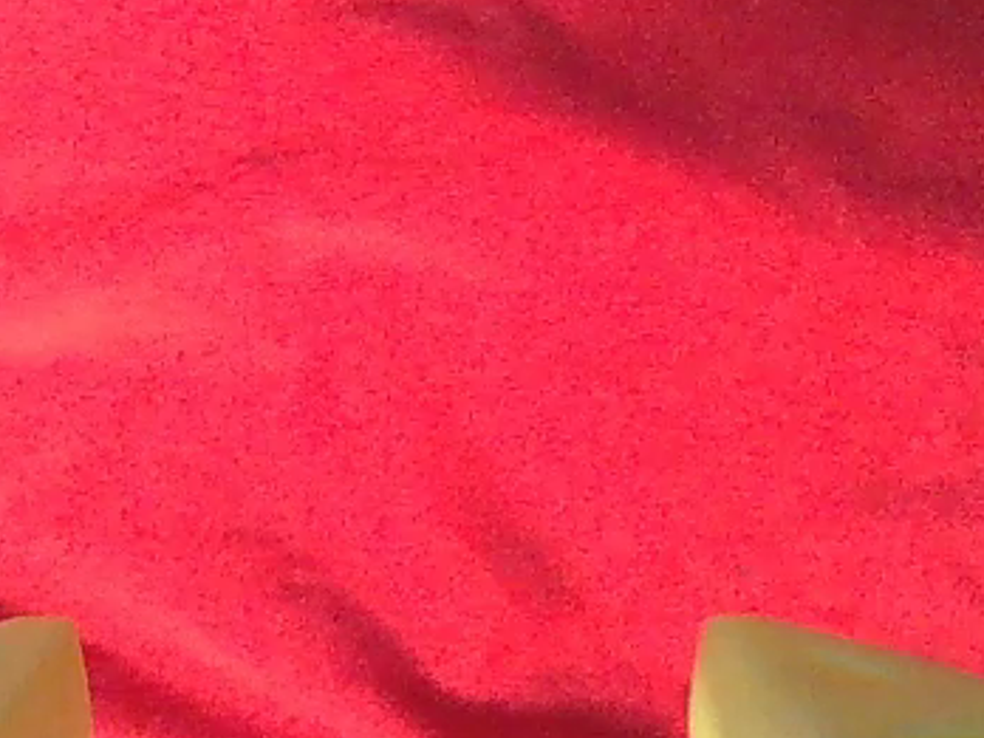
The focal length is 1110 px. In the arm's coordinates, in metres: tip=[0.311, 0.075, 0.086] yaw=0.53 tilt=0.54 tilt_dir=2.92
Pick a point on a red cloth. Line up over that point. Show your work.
Red cloth: at (388, 148)
Where the gripper would land: (596, 446)
Error right in the image ≈ -0.033 m
Error up in the image ≈ 0.043 m
Image right, in the arm's axes = (cos(yaw), sin(yaw)) = (cos(0.53), sin(0.53)) = (0.863, 0.506)
Image up, in the arm's axes = (-sin(yaw), cos(yaw)) = (-0.506, 0.863)
Move = error right × image right + error up × image up = -0.033 × (0.863, 0.506) + 0.043 × (-0.506, 0.863) = (-0.050, 0.020) m
Goal = tip + move = (0.311, 0.075) + (-0.050, 0.020) = (0.261, 0.095) m
Length of the move = √((-0.050)² + 0.020²) = 0.054 m
Already lined up (within 0.02 m)? 0.054 ≥ 0.02, so no
